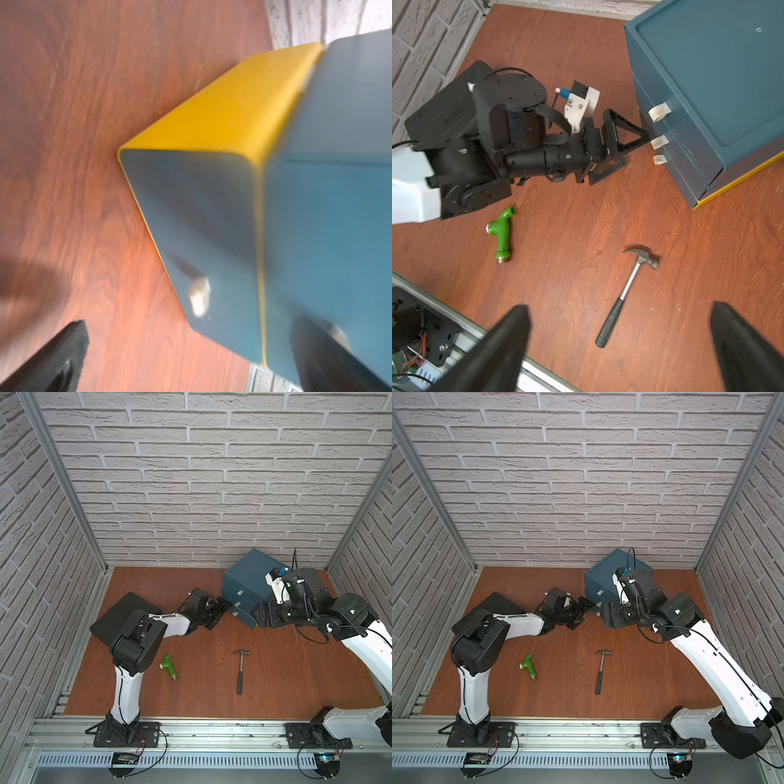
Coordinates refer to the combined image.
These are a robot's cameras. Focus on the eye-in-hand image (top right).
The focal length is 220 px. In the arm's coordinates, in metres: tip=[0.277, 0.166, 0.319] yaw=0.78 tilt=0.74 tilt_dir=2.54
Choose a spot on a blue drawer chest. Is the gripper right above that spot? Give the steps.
Blue drawer chest: pixel (777, 78)
Spot straight below the gripper: (651, 271)
Gap right in the picture ≈ 0.126 m
Gap up in the picture ≈ 0.168 m
Picture right, in the arm's axes = (cos(yaw), sin(yaw)) = (cos(0.78), sin(0.78)) = (0.711, 0.703)
Picture up, in the arm's axes = (-sin(yaw), cos(yaw)) = (-0.703, 0.711)
Move = gap right × picture right + gap up × picture up = 0.126 × (0.711, 0.703) + 0.168 × (-0.703, 0.711) = (-0.029, 0.208) m
New position = tip + move = (0.277, 0.166) + (-0.029, 0.208) = (0.248, 0.374) m
Length of the move = √((-0.029)² + 0.208²) = 0.210 m
Lined up (within 0.02 m)? 0.210 ≥ 0.02, so no
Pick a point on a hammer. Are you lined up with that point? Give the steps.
Hammer: pixel (625, 294)
Spot straight below the gripper: (651, 271)
Gap right in the picture ≈ -0.044 m
Gap up in the picture ≈ -0.038 m
Picture right, in the arm's axes = (cos(yaw), sin(yaw)) = (cos(0.78), sin(0.78)) = (0.711, 0.703)
Picture up, in the arm's axes = (-sin(yaw), cos(yaw)) = (-0.703, 0.711)
Move = gap right × picture right + gap up × picture up = -0.044 × (0.711, 0.703) + (-0.038) × (-0.703, 0.711) = (-0.005, -0.058) m
New position = tip + move = (0.277, 0.166) + (-0.005, -0.058) = (0.272, 0.108) m
Length of the move = √((-0.005)² + (-0.058)²) = 0.058 m
Lined up (within 0.02 m)? 0.058 ≥ 0.02, so no
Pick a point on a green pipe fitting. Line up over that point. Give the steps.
Green pipe fitting: pixel (501, 234)
Spot straight below the gripper: (651, 271)
Gap right in the picture ≈ -0.294 m
Gap up in the picture ≈ 0.059 m
Picture right, in the arm's axes = (cos(yaw), sin(yaw)) = (cos(0.78), sin(0.78)) = (0.711, 0.703)
Picture up, in the arm's axes = (-sin(yaw), cos(yaw)) = (-0.703, 0.711)
Move = gap right × picture right + gap up × picture up = -0.294 × (0.711, 0.703) + 0.059 × (-0.703, 0.711) = (-0.251, -0.165) m
New position = tip + move = (0.277, 0.166) + (-0.251, -0.165) = (0.026, 0.001) m
Length of the move = √((-0.251)² + (-0.165)²) = 0.300 m
Already lined up (within 0.02 m)? 0.300 ≥ 0.02, so no
